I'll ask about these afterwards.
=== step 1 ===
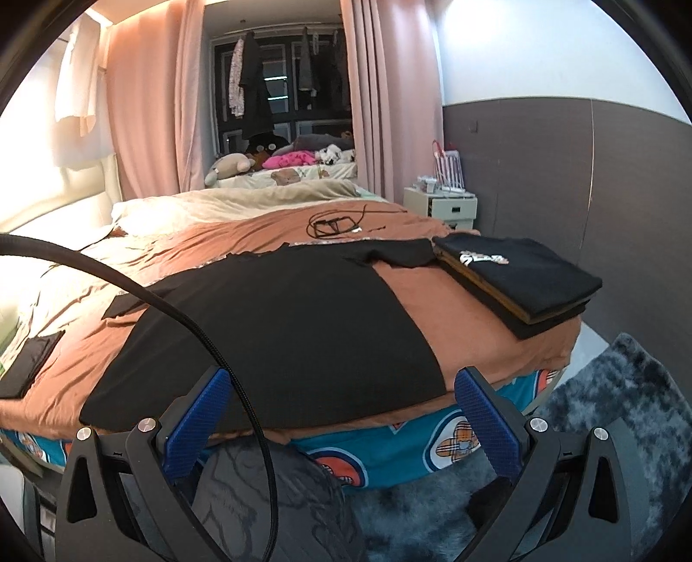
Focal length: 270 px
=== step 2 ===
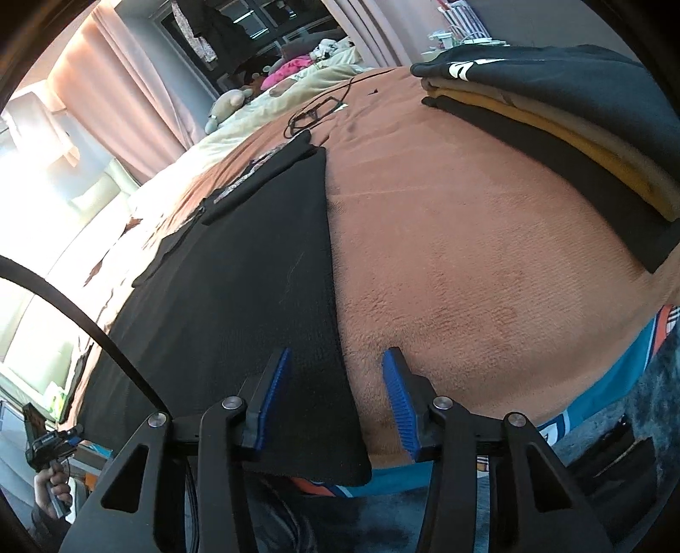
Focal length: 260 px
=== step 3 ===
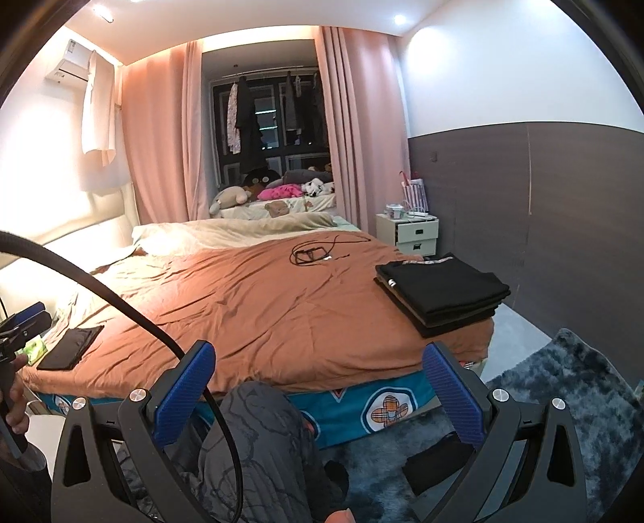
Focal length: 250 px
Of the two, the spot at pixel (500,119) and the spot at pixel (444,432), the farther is the spot at pixel (500,119).
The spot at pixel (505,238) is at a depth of 1298 millimeters.
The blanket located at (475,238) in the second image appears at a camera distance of 153 millimeters.
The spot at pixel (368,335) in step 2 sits 150 millimeters from the camera.
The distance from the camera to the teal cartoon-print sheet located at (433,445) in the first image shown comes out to 394 millimeters.
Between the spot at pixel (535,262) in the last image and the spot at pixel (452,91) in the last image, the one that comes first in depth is the spot at pixel (535,262) in the last image.
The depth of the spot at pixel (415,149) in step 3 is 1879 millimeters.
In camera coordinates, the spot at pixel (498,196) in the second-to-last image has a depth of 162 millimeters.
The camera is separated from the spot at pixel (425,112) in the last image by 1616 millimeters.
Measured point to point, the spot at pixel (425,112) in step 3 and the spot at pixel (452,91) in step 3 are 339 millimeters apart.
